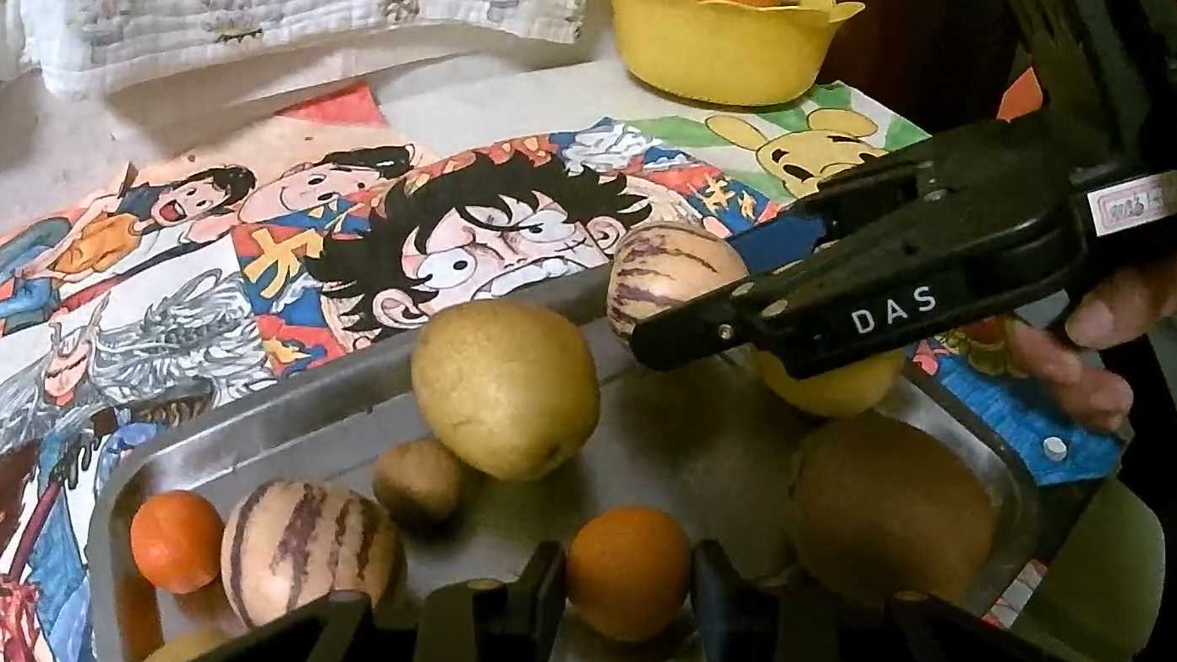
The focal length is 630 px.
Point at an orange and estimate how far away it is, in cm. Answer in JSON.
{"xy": [628, 565], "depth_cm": 14.1}
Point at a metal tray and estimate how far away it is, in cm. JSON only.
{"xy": [698, 443], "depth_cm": 22.4}
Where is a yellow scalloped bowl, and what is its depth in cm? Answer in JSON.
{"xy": [722, 53], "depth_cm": 40.6}
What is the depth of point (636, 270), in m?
0.211
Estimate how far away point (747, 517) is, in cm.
20.3
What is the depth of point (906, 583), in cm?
15.2
